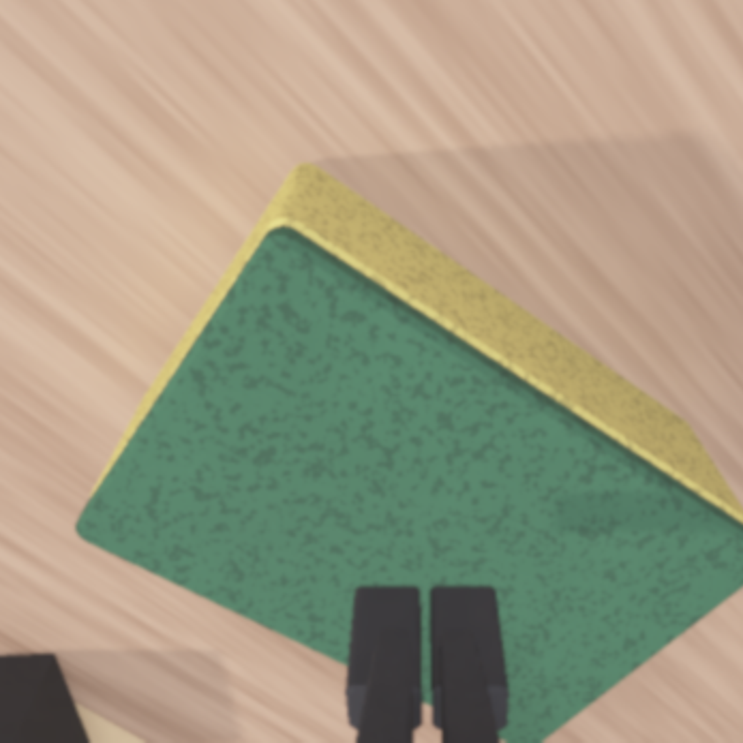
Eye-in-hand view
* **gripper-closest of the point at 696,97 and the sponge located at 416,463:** The sponge located at 416,463
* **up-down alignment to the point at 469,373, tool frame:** 26 mm up
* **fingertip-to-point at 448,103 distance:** 81 mm
